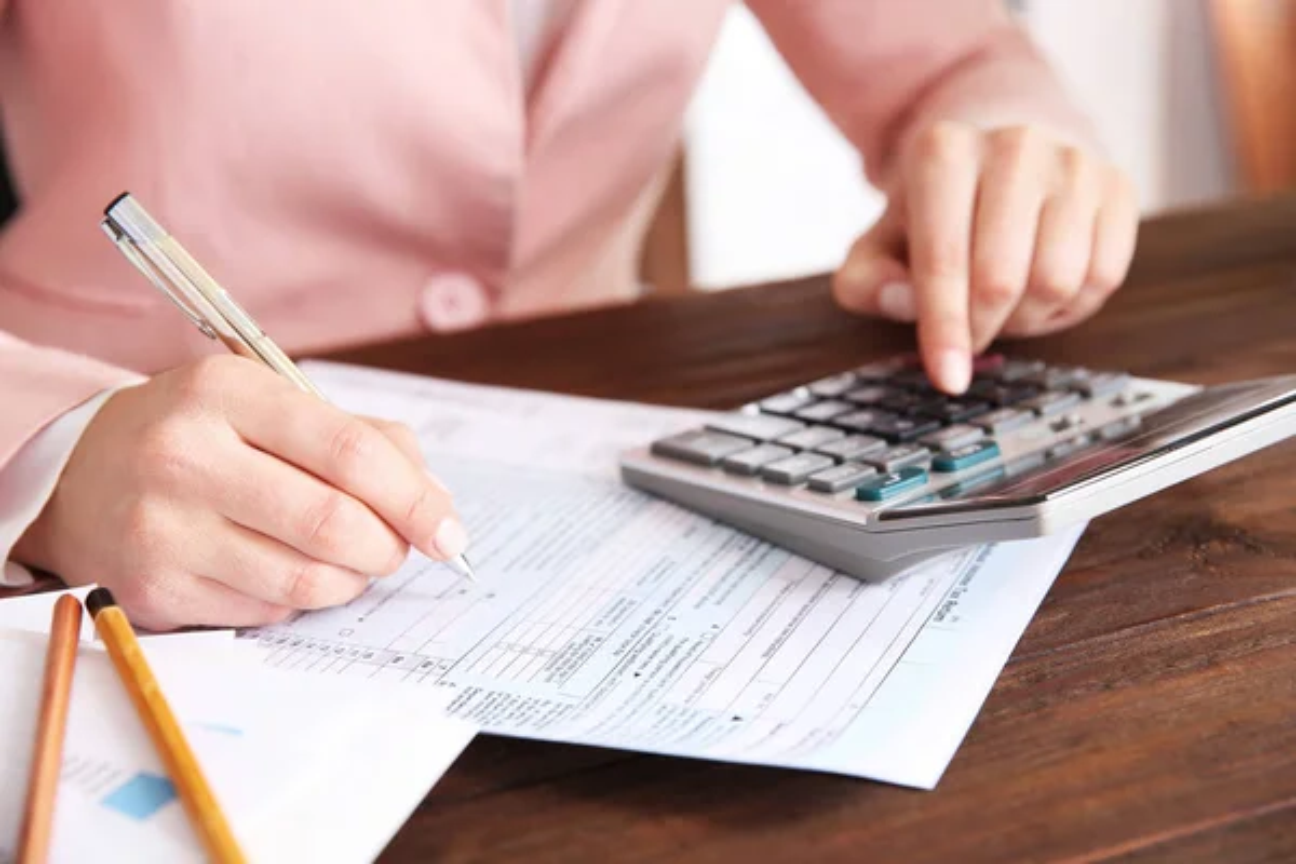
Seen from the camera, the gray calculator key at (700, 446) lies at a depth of 58.9 cm.
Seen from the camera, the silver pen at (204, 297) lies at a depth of 53.0 cm.
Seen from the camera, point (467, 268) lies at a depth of 83.2 cm.
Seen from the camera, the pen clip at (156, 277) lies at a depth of 53.3 cm.
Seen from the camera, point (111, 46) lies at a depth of 75.5 cm.
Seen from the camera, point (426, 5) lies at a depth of 76.5 cm.
